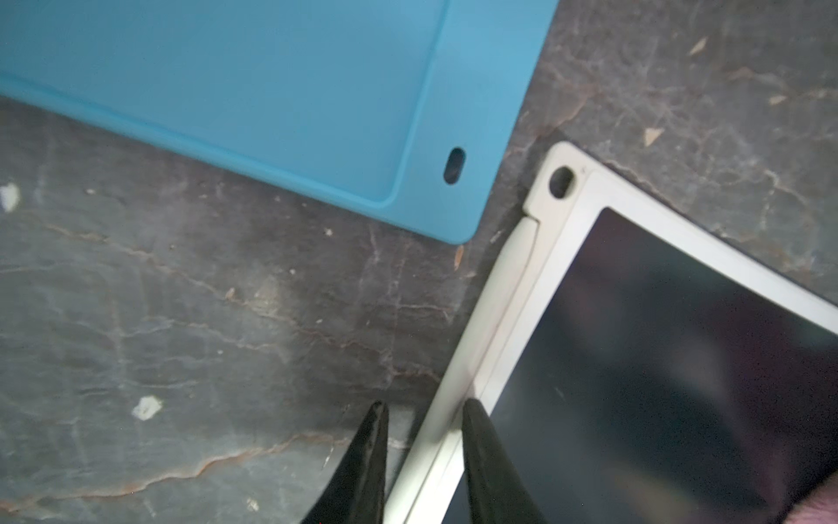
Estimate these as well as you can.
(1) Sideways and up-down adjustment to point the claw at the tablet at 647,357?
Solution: right: 0.075 m, up: 0.016 m
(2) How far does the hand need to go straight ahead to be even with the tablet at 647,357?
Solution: 0.010 m
